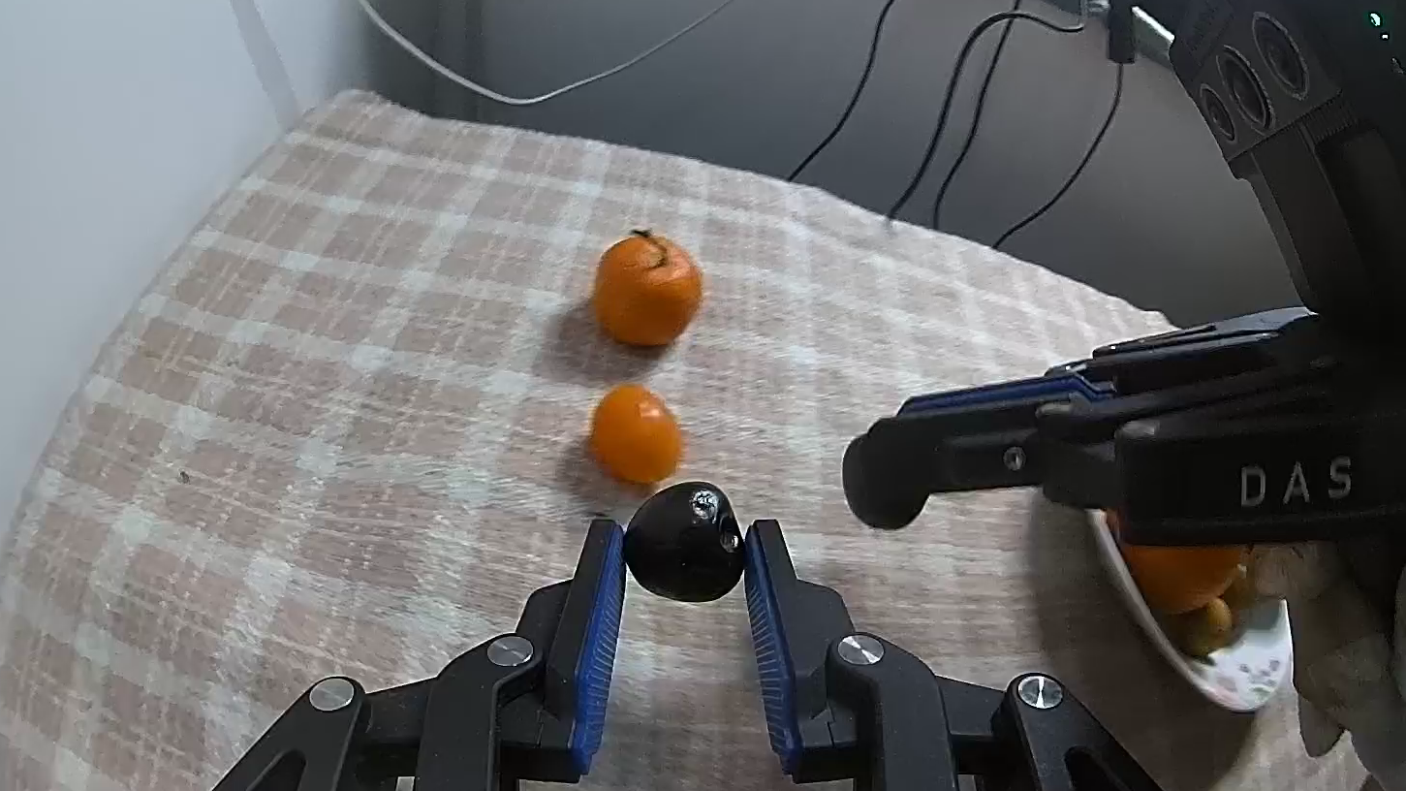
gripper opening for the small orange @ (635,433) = 28 mm
